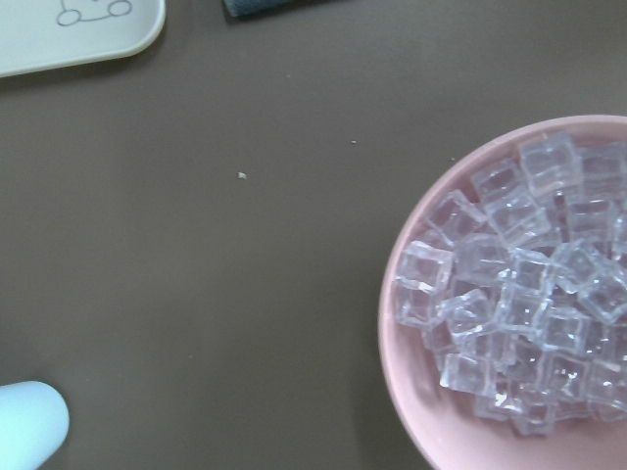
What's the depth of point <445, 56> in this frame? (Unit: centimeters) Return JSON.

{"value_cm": 32.1}

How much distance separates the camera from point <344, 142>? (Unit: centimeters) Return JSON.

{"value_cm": 32.6}

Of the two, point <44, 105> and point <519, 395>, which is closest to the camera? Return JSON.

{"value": "point <519, 395>"}

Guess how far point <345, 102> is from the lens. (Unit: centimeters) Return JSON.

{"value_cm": 32.7}

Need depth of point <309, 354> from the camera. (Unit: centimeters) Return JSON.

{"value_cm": 32.2}

